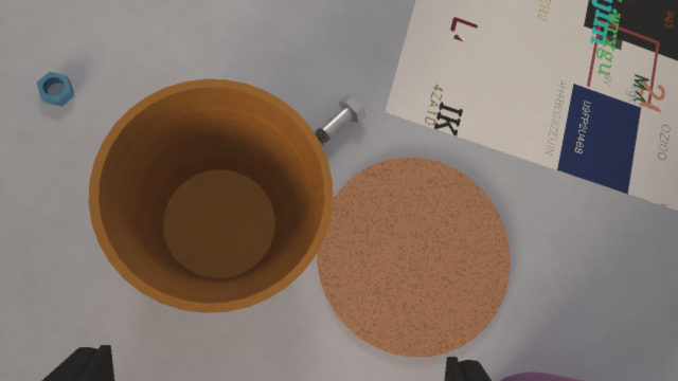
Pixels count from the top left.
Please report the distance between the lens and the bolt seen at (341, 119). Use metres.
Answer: roughly 0.272 m
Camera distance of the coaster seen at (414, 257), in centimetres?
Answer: roughly 27.1 cm
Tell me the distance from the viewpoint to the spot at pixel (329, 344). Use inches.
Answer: roughly 10.2 in
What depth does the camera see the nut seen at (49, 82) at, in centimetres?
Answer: roughly 25.7 cm
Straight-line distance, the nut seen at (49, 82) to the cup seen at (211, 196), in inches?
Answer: roughly 3.5 in
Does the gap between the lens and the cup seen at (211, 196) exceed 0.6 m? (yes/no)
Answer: no
